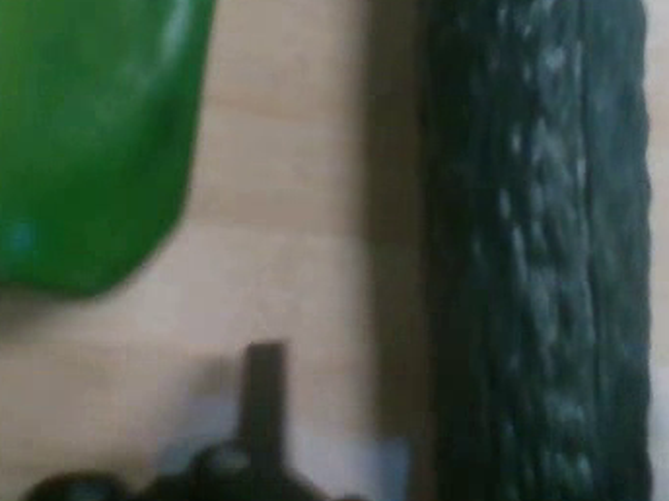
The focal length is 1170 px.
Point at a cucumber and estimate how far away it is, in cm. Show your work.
Pixel: (535, 125)
Edge pixels: (425, 144), (644, 143)
Span in the image = sqrt((644 - 425)^2 + (144 - 143)^2) = 219 px
True span: about 3.2 cm
Distance from the camera = focal length * true span / span in the image = 1170 * 3.2 / 219 = 17.1 cm
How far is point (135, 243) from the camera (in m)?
0.165
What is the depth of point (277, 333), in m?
0.196
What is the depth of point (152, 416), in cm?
19.1
